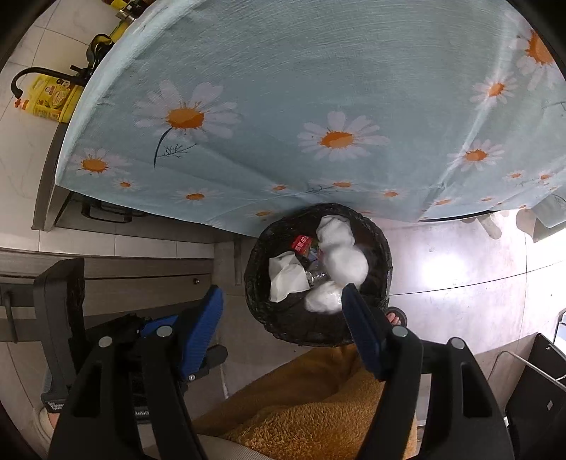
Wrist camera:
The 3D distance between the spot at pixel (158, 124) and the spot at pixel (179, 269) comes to ninety centimetres.
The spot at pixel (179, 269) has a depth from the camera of eighty-nine centimetres.
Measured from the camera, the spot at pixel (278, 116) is eleven centimetres away.
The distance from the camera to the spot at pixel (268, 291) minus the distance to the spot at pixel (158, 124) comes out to thirty-one centimetres.
